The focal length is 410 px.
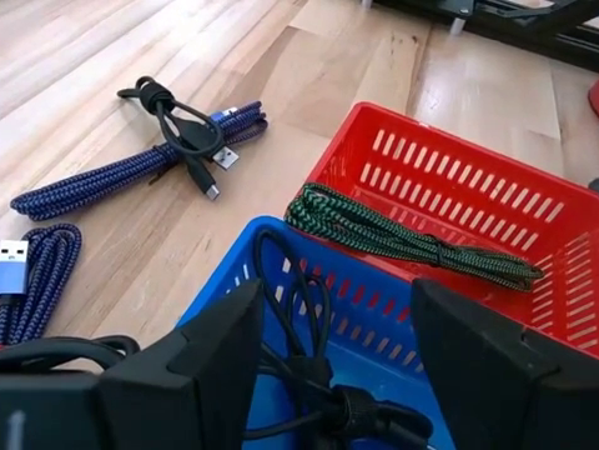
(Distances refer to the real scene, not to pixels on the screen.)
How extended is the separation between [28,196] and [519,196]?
275 millimetres

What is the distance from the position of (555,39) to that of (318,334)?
463mm

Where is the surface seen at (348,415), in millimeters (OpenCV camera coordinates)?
(18, 71, 150)

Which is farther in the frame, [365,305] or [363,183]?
[363,183]

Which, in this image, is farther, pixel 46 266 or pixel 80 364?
pixel 46 266

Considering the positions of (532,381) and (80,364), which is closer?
(532,381)

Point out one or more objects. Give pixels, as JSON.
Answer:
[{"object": "black cable", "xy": [307, 363]}]

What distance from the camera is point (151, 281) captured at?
0.702 feet

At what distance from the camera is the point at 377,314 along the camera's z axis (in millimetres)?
184

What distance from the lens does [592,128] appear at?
0.38m

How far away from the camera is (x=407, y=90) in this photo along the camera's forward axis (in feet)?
1.21

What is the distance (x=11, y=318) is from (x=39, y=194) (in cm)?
7.1

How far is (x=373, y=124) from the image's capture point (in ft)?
0.80

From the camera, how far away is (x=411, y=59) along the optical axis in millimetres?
407

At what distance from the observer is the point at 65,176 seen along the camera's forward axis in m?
0.25

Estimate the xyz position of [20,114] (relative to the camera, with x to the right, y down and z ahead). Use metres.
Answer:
(-0.191, -0.075, 0.277)

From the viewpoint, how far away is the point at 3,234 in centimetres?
21.9

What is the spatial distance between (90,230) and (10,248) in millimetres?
41
